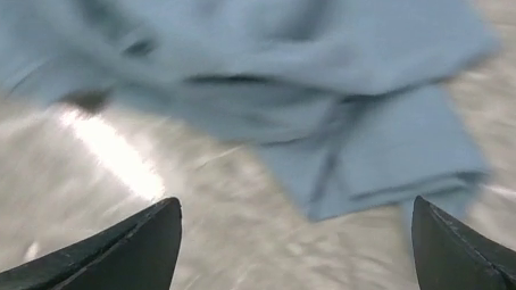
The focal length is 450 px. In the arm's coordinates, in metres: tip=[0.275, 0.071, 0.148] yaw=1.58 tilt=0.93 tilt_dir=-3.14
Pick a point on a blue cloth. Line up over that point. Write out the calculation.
Blue cloth: pixel (294, 19)
Spot straight below the gripper: (304, 195)
Offset right in the picture ≈ -0.004 m
Offset up in the picture ≈ 0.099 m
Picture right, in the arm's axes = (cos(yaw), sin(yaw)) = (cos(1.58), sin(1.58)) = (-0.009, 1.000)
Picture up, in the arm's axes = (-sin(yaw), cos(yaw)) = (-1.000, -0.009)
Move = offset right × picture right + offset up × picture up = -0.004 × (-0.009, 1.000) + 0.099 × (-1.000, -0.009) = (-0.099, -0.005) m
Target = tip + move = (0.275, 0.071) + (-0.099, -0.005) = (0.176, 0.066) m
Distance to move = √((-0.099)² + (-0.005)²) = 0.099 m
Lined up before the move (within 0.02 m)? 0.099 ≥ 0.02, so no
